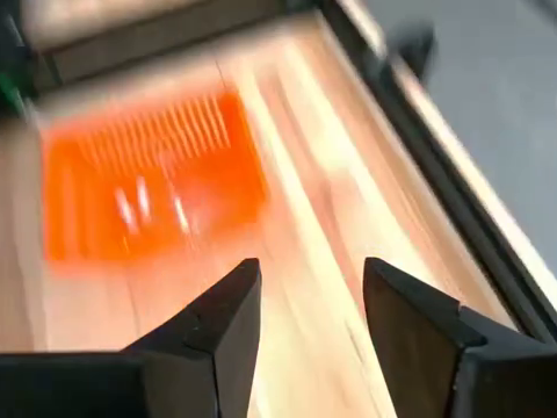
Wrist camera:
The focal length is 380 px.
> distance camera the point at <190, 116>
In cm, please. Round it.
31 cm
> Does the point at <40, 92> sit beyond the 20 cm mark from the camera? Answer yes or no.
yes
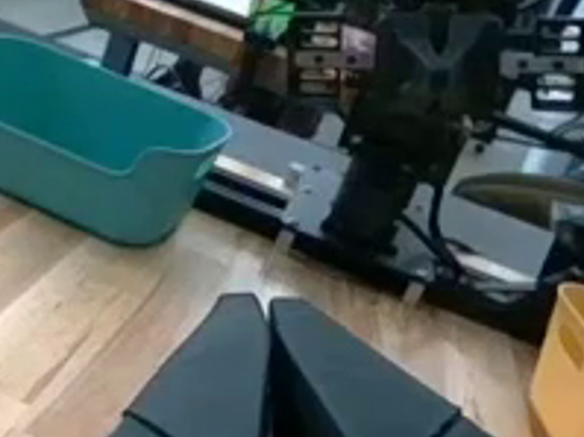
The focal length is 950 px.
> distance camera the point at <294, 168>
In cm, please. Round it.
91 cm
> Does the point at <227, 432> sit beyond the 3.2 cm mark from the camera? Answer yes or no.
yes
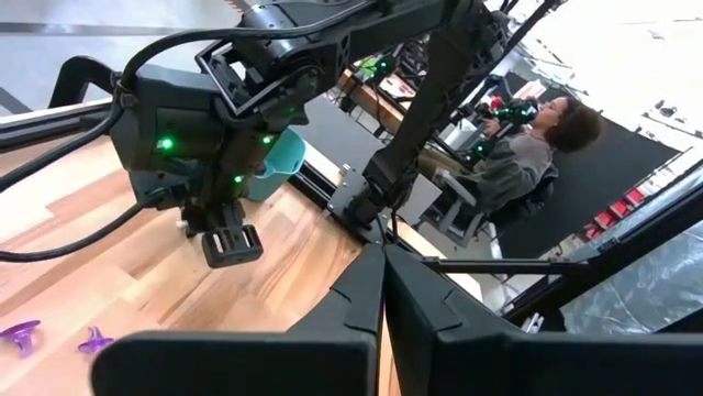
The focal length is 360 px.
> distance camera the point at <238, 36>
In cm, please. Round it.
25 cm
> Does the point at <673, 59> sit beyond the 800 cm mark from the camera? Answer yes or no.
no
